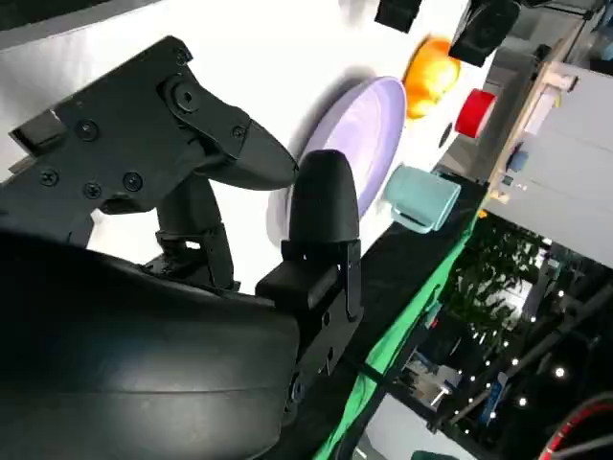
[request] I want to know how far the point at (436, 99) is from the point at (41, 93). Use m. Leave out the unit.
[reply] 0.398
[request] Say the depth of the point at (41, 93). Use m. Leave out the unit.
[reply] 0.137
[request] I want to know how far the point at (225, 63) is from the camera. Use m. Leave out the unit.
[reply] 0.203
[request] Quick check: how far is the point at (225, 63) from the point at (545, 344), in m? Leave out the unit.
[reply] 4.949
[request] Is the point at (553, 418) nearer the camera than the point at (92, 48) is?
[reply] no
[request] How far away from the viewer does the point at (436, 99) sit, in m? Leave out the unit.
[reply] 0.431
